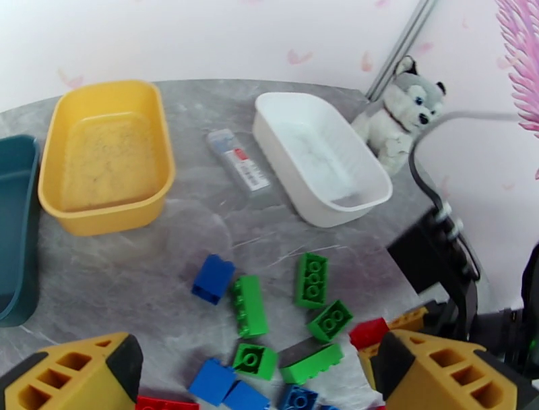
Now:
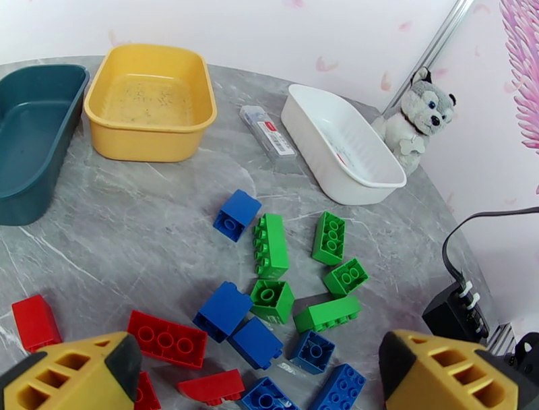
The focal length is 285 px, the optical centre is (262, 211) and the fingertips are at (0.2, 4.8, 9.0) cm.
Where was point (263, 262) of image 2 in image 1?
[242, 328]
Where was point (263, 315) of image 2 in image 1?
[248, 377]
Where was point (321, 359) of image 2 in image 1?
[306, 407]
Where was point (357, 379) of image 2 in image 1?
out of view
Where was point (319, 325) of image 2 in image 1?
[300, 382]
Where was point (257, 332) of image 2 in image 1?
[245, 393]
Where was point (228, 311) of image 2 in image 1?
[215, 385]
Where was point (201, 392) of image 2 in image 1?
out of view
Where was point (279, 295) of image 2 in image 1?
[260, 359]
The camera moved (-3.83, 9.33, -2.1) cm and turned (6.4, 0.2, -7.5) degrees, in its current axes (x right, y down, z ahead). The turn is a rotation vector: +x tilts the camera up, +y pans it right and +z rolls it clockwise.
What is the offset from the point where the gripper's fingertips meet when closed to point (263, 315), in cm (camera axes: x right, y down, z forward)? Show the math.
In image 1: (248, 377)
Lens distortion: too large to triangulate
Depth by eye ≈ 25.4 cm
Right of the camera ≈ 0.1 cm
Down from the camera ≈ 9.8 cm
From the fingertips = (right, down, depth) − fingertips = (0.1, 9.8, 25.4) − (0.2, 4.8, 9.0) = (-0.1, 5.0, 16.4) cm
Would the fingertips close on that exact spot? no
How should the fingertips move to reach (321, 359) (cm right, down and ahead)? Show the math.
In image 1: (306, 407)
Lens distortion: too large to triangulate
Depth by eye ≈ 23.5 cm
Right of the camera ≈ 5.6 cm
Down from the camera ≈ 13.9 cm
From the fingertips = (right, down, depth) − fingertips = (5.6, 13.9, 23.5) − (0.2, 4.8, 9.0) = (5.4, 9.1, 14.5) cm
Would the fingertips close on that exact spot? no
